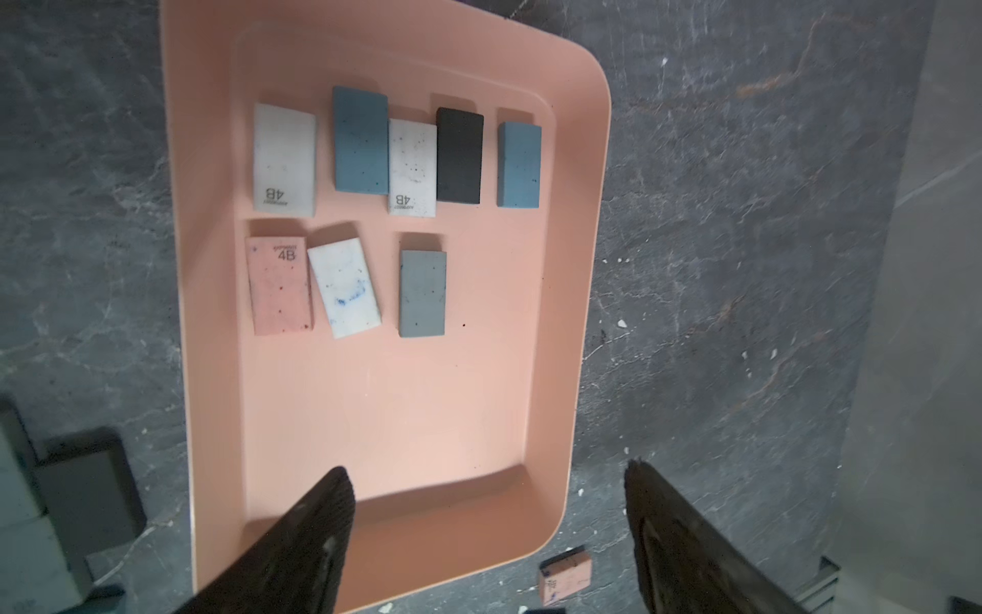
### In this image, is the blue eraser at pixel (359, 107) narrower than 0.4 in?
no

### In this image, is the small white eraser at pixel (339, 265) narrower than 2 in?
yes

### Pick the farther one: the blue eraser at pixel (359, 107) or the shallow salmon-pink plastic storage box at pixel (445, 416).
shallow salmon-pink plastic storage box

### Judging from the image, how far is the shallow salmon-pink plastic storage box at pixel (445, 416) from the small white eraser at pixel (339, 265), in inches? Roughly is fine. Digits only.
4

